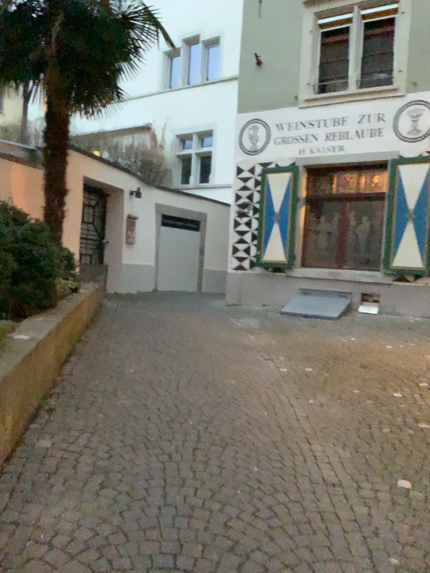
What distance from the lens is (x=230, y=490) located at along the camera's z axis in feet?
7.82

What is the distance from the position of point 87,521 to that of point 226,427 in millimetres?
1322

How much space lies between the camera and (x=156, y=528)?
2.02m

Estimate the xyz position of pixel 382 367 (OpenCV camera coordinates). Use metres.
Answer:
(1.71, 0.88, 4.85)

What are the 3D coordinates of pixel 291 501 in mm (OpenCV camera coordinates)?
(377, 1084, 2344)

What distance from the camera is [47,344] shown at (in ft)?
10.6

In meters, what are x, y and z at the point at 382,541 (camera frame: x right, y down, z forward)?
(0.74, 1.14, 2.09)

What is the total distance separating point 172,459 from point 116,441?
14.4 inches

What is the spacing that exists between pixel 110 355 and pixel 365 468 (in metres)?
2.63

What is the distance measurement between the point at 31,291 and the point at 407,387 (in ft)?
11.0

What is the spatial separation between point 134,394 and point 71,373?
0.62 metres

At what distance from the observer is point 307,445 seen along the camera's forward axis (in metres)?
3.03

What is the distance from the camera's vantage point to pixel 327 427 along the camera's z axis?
335 cm

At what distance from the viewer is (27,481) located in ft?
7.38

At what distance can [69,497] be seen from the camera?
216 cm

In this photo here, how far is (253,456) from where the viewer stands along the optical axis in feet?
9.14

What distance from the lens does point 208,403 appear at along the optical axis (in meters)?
3.61
